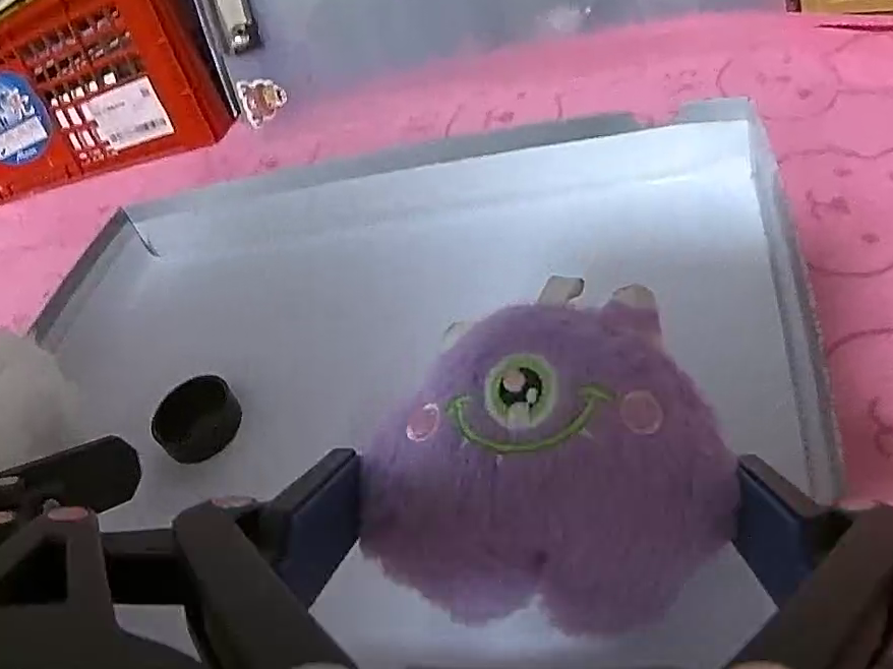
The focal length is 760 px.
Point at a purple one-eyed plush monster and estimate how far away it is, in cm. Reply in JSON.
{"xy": [546, 450], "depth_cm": 12.3}
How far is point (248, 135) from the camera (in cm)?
45.0
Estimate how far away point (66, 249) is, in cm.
39.8
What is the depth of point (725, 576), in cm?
16.6
